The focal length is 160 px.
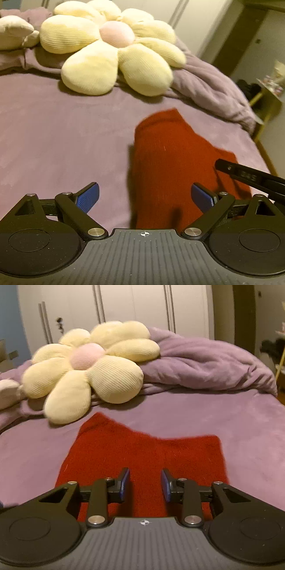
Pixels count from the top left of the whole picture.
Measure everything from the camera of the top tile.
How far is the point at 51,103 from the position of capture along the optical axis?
1.152ft

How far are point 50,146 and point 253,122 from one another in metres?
0.778

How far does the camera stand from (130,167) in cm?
30.4

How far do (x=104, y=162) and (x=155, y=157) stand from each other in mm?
106

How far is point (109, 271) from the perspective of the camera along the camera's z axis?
4.0cm

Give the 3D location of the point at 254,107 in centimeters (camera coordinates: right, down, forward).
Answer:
(148.7, -47.4, 178.6)

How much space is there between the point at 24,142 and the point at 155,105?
36.9cm

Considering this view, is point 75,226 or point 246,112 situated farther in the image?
point 246,112

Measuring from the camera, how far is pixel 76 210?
7.7cm

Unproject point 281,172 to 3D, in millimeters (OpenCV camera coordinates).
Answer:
(1585, 341, 1339)

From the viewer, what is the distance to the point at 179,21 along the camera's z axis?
1.483 metres

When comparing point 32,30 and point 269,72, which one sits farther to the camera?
point 269,72

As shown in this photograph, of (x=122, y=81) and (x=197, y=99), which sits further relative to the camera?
(x=197, y=99)

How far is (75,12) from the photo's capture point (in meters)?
0.390

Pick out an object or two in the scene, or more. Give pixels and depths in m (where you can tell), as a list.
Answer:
- red knitted garment (172,162)
- bed (34,140): 0.267 m

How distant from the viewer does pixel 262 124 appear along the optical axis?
1682 mm

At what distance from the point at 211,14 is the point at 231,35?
1.857 metres

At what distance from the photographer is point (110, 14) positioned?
49.5cm
